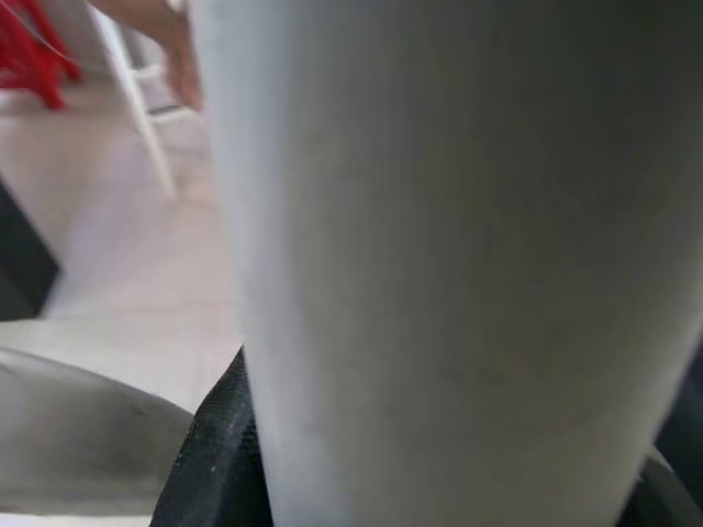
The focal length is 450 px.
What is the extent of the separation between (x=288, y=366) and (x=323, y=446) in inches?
0.50

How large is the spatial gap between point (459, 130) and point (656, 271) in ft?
0.095

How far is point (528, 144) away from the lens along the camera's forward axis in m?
0.045

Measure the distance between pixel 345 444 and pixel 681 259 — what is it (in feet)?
0.158

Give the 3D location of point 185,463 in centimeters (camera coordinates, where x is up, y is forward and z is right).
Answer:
(-3.0, 6.5, -2.4)

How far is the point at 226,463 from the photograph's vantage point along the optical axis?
0.065m

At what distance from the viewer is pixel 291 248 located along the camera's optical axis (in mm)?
57

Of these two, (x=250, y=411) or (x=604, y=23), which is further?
(x=250, y=411)

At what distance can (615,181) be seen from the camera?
0.151 ft

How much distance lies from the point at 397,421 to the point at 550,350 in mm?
21

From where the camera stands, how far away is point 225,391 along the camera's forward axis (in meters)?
0.073

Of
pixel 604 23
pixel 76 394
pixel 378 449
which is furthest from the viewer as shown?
pixel 76 394

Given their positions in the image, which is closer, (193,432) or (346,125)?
(346,125)

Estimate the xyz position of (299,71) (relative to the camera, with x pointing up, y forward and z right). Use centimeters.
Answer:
(2.0, 4.8, -0.6)

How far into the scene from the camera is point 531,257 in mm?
49

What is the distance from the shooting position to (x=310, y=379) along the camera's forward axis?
61 millimetres

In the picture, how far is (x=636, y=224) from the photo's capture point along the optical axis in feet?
0.158

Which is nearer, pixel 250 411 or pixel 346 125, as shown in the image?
pixel 346 125

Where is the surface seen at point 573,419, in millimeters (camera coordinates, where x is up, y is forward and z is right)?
(-21, 58, 29)

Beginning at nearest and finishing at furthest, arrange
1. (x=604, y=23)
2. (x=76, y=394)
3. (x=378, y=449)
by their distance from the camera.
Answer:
1. (x=604, y=23)
2. (x=378, y=449)
3. (x=76, y=394)

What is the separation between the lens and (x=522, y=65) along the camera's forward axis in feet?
0.138
